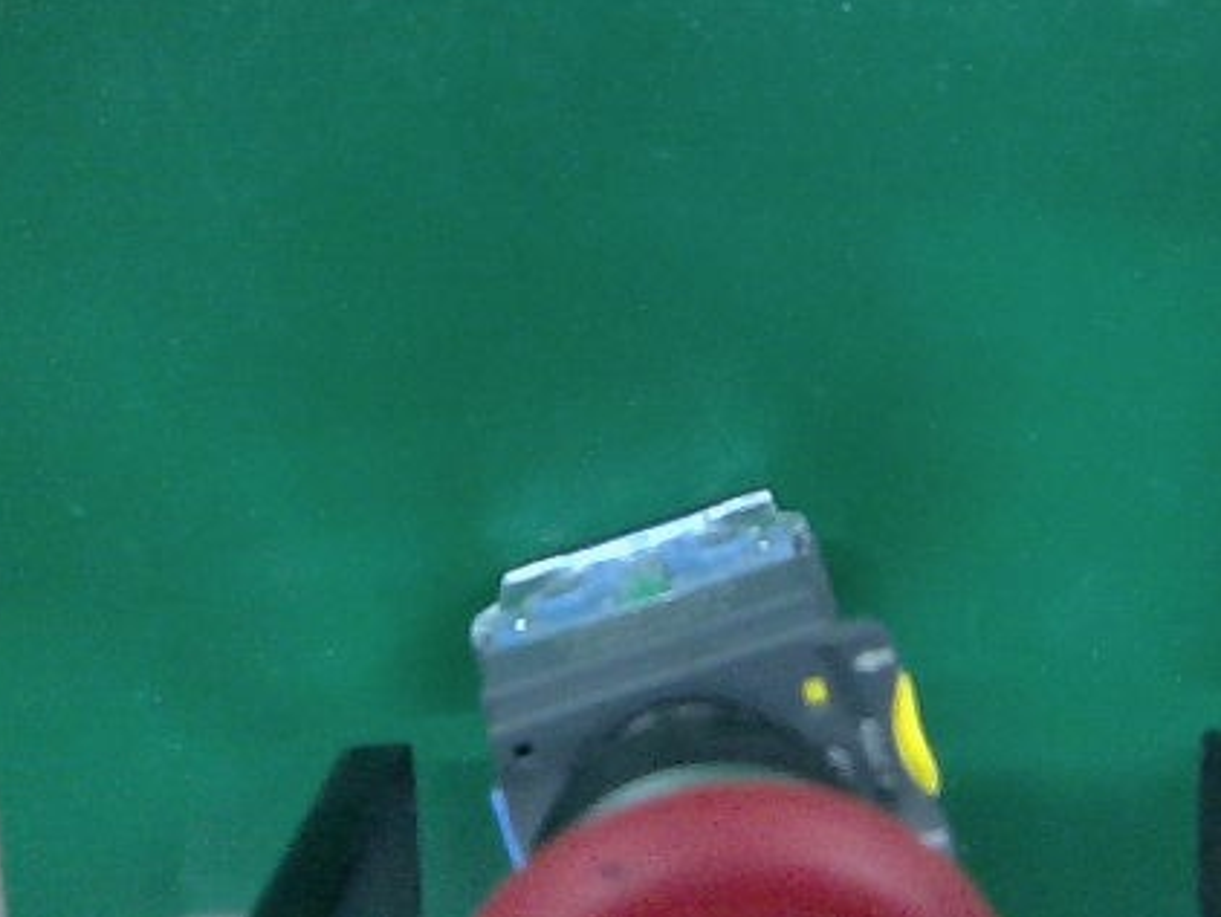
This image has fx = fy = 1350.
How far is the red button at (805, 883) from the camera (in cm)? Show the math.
Actual span ≈ 4.2 cm
Endpoints: (507, 883), (970, 883)
Span in the image = 970 − 507 = 463 px
Depth = focal length × actual span ÷ span in the image = 1350 × 4.2 ÷ 463 = 12.2 cm
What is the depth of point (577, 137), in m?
0.14
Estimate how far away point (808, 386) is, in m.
0.15
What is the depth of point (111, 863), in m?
0.15
